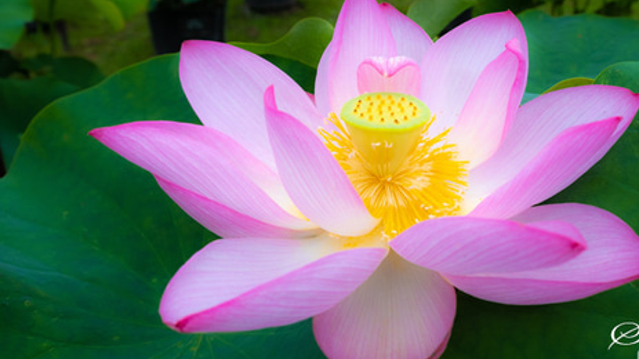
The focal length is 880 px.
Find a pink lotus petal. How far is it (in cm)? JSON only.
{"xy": [264, 283], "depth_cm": 31.5}
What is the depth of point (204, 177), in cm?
35.0
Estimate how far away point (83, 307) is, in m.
0.402
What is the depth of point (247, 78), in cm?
39.3
